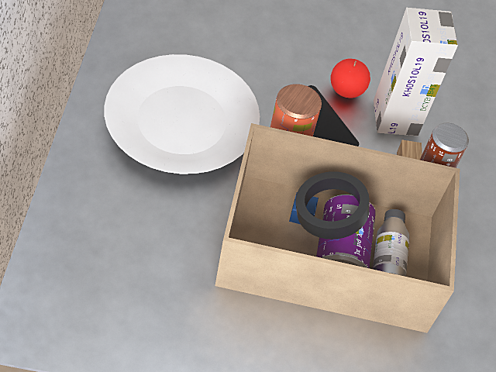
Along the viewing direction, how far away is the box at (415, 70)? 4.2 ft
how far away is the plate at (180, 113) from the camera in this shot 4.5 ft
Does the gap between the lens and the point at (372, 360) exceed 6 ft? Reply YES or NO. NO
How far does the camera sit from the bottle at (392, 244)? 4.0 ft
